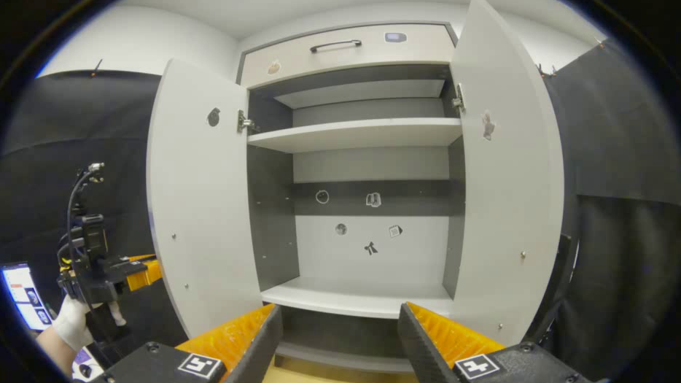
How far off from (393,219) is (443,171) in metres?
0.240

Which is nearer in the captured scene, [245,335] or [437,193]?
[245,335]

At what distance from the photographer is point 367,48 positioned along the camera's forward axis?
43.8 centimetres

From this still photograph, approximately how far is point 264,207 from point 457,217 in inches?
19.91

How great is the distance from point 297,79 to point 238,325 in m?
0.561

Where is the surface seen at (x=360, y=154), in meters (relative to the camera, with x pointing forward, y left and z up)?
(0.737, -0.064, 0.136)

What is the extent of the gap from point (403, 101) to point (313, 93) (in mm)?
281

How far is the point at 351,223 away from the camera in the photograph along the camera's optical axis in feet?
2.551

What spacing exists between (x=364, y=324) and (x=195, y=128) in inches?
29.39

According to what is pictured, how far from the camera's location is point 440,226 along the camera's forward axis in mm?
695

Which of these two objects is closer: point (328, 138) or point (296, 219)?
point (328, 138)

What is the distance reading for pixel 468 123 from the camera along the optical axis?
348mm

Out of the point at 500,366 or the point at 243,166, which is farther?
the point at 243,166

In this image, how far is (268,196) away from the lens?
0.630 metres

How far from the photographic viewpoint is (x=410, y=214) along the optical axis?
2.377ft

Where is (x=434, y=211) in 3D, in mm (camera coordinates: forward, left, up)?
(699, -298, -68)

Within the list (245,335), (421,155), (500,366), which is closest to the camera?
(500,366)

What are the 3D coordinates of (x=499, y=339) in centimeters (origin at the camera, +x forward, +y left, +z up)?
(15.9, -17.6, -17.4)

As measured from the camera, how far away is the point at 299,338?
568 mm

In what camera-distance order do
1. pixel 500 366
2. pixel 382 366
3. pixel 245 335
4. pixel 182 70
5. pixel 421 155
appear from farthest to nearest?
pixel 421 155 → pixel 382 366 → pixel 182 70 → pixel 245 335 → pixel 500 366

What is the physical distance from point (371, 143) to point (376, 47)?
29.5 cm

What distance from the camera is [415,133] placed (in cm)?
48.1

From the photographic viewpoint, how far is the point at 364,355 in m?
0.504
